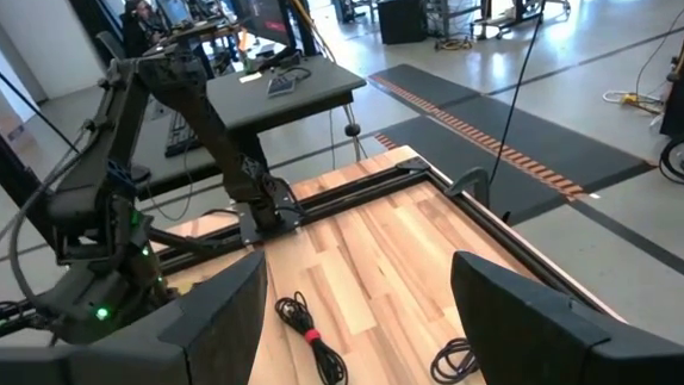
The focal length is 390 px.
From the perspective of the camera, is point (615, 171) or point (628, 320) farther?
point (615, 171)

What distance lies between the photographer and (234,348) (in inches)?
3.06

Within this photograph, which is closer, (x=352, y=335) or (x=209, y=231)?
(x=352, y=335)

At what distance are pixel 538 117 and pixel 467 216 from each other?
2448 mm

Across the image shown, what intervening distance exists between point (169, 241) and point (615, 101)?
3.109 m

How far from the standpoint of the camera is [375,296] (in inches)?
25.03

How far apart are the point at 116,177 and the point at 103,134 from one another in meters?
0.065

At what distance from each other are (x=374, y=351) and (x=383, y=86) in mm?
3753

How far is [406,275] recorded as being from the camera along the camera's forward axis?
66.0 cm

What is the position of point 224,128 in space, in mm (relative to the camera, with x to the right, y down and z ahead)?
(-202, -110, 666)

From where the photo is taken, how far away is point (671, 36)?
356.0 cm

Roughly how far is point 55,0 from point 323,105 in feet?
19.219

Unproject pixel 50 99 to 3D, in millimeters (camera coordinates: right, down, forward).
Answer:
(-4308, -1374, 5603)

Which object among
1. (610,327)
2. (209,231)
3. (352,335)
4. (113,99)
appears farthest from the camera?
(209,231)

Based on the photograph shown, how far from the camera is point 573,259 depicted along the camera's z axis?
1696mm

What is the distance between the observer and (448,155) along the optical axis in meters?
2.623

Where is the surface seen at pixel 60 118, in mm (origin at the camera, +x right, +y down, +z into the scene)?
(-3635, -953, 4890)

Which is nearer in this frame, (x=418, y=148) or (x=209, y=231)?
(x=209, y=231)

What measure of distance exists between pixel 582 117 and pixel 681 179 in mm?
851

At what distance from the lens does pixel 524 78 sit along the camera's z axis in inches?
136.82

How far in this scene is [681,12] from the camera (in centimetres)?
400.7

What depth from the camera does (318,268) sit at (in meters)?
0.718

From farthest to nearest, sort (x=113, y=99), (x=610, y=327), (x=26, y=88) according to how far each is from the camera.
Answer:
(x=26, y=88)
(x=113, y=99)
(x=610, y=327)
